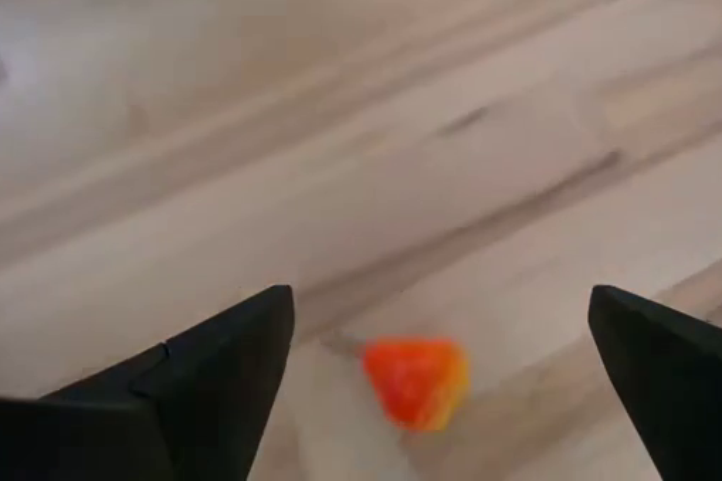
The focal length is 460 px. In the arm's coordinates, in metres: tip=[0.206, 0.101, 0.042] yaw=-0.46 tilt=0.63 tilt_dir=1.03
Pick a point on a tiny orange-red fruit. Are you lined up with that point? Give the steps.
Tiny orange-red fruit: pixel (417, 382)
Where the gripper would land, going straight down: (427, 324)
Offset right in the image: about -0.005 m
Offset up in the image: about -0.018 m
Image right, in the arm's axes = (cos(yaw), sin(yaw)) = (cos(-0.46), sin(-0.46)) = (0.896, -0.444)
Image up, in the arm's axes = (-sin(yaw), cos(yaw)) = (0.444, 0.896)
Move = offset right * image right + offset up * image up = -0.005 * (0.896, -0.444) + (-0.018) * (0.444, 0.896) = (-0.012, -0.014) m
New position = tip + move = (0.206, 0.101) + (-0.012, -0.014) = (0.194, 0.087) m
Length of the move = sqrt((-0.012)^2 + (-0.014)^2) = 0.018 m
Lined up (within 0.02 m)? 0.018 < 0.02, so yes
